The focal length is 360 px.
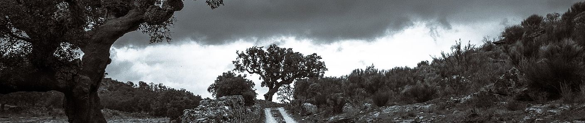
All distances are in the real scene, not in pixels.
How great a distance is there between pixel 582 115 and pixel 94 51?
14768mm

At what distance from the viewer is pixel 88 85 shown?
1170cm

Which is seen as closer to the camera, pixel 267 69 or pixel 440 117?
pixel 440 117

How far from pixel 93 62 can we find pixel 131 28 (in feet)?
6.36

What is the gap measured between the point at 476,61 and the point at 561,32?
4.86 meters

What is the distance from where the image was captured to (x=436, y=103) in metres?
18.8

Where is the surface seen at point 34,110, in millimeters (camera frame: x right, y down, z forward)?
(-29175, 5516, 39895)

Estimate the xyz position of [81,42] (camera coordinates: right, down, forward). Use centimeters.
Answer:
(-669, -59, 1127)

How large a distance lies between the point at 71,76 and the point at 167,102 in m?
28.8

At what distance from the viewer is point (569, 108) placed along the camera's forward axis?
35.6ft

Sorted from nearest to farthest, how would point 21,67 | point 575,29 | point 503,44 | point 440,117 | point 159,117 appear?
point 21,67 < point 440,117 < point 575,29 < point 503,44 < point 159,117

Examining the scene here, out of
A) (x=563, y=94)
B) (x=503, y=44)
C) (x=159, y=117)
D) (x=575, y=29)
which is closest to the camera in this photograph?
(x=563, y=94)

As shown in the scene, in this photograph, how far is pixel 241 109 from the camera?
1827 centimetres

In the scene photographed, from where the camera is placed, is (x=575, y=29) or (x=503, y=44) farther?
(x=503, y=44)

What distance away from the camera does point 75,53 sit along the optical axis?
36.0 feet

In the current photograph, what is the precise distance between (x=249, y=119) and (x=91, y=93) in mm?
10231

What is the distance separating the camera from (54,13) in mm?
10170

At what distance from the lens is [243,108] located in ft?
63.9

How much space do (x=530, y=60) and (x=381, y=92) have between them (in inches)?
363

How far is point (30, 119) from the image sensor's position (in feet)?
106

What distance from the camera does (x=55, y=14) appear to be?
9925 mm

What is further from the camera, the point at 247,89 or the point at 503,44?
the point at 247,89

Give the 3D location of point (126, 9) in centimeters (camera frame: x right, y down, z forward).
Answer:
(-673, -211, 1453)
